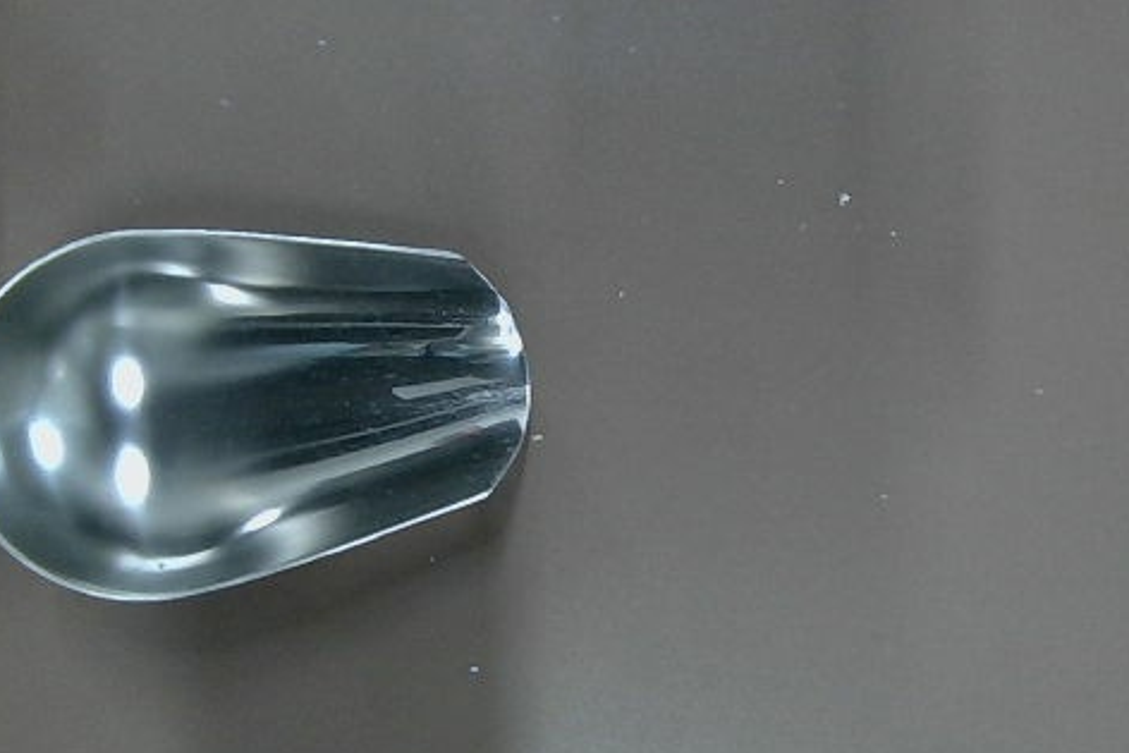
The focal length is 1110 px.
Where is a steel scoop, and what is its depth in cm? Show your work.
Pixel: (194, 412)
Edge pixels: (192, 230), (192, 594)
Apparent size = 594 - 230 = 364 px
Real size ≈ 9.7 cm
Distance from the camera = focal length · real size / apparent size = 1110 · 9.7 / 364 = 29.6 cm
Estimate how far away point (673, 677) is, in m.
0.328
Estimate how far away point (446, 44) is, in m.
0.325
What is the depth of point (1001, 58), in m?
0.321
